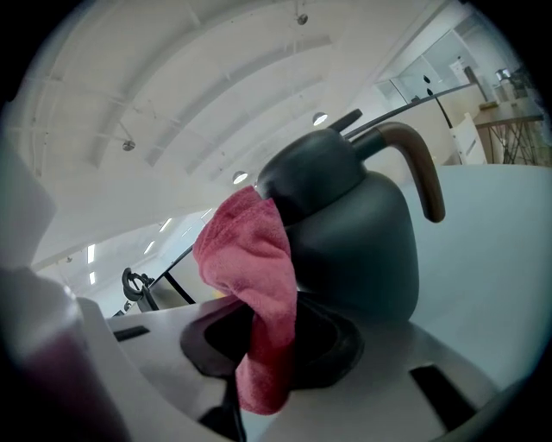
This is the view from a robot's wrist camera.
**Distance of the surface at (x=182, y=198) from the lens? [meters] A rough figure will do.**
3.2 metres

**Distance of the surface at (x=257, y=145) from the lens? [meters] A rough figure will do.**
4.6 metres

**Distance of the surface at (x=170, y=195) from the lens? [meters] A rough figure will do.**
2.8 metres

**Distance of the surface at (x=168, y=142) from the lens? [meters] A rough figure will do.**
2.3 metres

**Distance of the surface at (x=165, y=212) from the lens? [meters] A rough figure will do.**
2.5 metres

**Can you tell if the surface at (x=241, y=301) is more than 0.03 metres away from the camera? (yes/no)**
Yes

